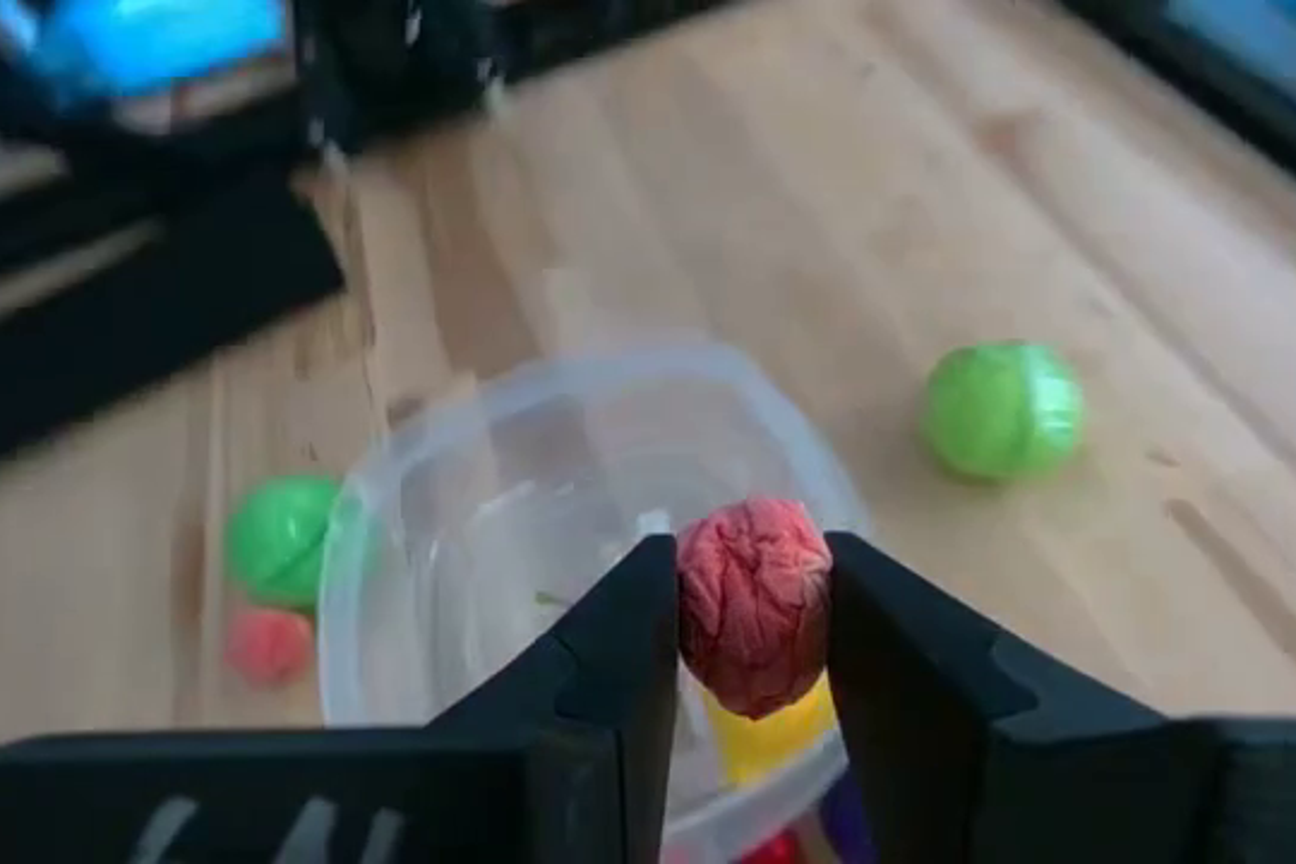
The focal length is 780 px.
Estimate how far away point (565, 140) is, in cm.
46.3
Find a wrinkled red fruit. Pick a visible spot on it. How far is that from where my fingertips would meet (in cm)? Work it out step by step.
Where the fingertips would meet: at (760, 570), depth ≈ 10.9 cm
Wrinkled red fruit: at (752, 598), depth ≈ 9.9 cm
Forward = object depth − fingertip depth = 9.9 − 10.9 = -1.0 cm
Right of the fingertips ≈ -0.2 cm
Down from the fingertips ≈ 0.2 cm
Distance = √(forward² + right² + down²) = √((-1.0)² + (-0.2)² + 0.2²) = 1.0 cm
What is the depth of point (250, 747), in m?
0.036
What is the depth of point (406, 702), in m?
0.279
